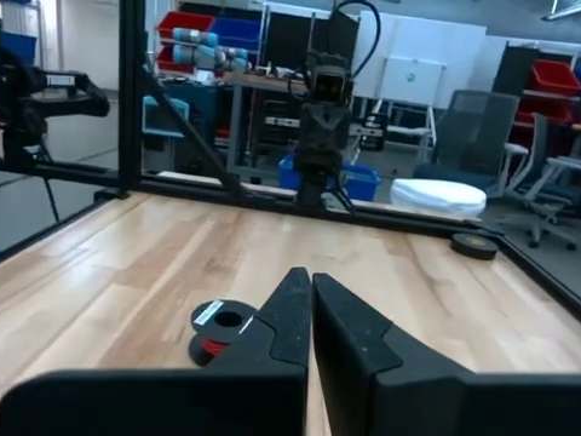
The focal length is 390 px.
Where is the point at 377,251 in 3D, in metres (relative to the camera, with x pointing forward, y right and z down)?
(0.652, 0.141, 0.055)

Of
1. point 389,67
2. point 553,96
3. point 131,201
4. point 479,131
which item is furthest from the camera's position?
point 389,67

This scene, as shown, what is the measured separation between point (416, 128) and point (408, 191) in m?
3.346

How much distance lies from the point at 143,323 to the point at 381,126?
1.438 ft

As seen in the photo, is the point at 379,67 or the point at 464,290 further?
the point at 379,67

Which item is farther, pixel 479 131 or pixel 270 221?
pixel 479 131

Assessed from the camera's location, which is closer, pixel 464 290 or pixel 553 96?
pixel 464 290

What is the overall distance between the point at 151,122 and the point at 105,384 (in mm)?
2666

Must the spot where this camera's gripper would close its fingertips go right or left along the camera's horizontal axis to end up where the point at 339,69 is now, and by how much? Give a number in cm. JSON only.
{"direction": "right", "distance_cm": 6.4}

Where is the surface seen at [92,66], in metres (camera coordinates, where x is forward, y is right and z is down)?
(4.692, -2.427, -1.861)

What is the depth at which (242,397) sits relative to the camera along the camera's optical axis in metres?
0.035

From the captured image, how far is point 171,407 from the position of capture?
1.38 inches

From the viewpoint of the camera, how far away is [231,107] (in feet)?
8.665

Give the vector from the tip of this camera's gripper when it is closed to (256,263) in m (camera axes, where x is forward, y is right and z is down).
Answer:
(0.434, -0.054, 0.044)

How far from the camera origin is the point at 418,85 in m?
4.730

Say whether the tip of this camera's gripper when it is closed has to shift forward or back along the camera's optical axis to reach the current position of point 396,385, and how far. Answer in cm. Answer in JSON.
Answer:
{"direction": "back", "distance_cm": 5.6}

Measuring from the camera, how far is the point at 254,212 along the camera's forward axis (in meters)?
0.749

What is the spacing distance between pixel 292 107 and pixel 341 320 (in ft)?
1.979

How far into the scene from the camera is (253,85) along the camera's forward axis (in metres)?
2.403

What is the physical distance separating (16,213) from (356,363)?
2.849 meters

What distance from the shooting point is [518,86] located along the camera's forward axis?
4083 millimetres

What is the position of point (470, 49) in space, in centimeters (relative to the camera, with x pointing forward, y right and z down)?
(456.7, 205.4, -193.4)

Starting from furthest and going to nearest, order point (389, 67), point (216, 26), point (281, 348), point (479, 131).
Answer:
point (389, 67), point (216, 26), point (479, 131), point (281, 348)

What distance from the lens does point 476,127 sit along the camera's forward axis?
2945mm

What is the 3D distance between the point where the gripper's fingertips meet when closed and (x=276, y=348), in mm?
46

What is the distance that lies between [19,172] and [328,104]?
25.37 inches

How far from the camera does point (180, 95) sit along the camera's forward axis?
2.421 m
